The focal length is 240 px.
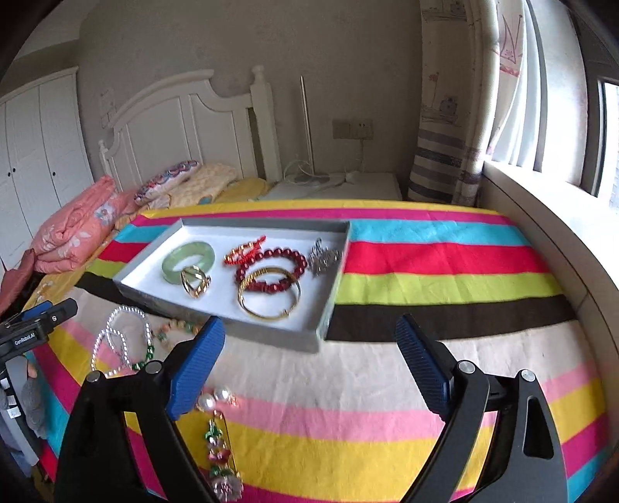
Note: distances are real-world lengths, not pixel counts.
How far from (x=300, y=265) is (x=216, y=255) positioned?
12.8 cm

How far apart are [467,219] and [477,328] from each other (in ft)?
0.75

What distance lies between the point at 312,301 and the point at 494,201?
464 millimetres

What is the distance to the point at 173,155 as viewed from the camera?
1.13m

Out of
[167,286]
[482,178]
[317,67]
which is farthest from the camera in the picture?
[317,67]

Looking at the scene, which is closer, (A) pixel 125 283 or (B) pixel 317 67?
(A) pixel 125 283

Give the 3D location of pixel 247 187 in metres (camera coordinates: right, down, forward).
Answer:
(-0.283, -0.305, 1.001)

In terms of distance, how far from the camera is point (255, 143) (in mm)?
1030

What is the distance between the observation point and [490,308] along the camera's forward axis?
0.618 ft

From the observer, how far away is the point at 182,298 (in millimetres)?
249

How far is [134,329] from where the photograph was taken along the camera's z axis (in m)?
0.21

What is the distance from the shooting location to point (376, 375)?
0.528 ft

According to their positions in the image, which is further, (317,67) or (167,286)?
(317,67)

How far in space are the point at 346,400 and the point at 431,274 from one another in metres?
0.17

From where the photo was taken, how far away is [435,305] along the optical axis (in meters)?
0.21

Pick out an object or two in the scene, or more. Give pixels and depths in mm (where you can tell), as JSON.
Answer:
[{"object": "dark red bead bracelet", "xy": [271, 271]}, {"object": "silver brooch", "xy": [323, 258], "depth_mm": 262}, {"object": "gold bangle", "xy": [269, 296]}, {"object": "striped blanket", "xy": [445, 283], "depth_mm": 229}, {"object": "red cord bracelet", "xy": [246, 252]}, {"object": "gold knot ring", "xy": [195, 281]}]

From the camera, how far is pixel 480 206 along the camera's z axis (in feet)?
1.51

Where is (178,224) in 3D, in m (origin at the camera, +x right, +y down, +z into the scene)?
(-0.227, -0.054, 0.363)
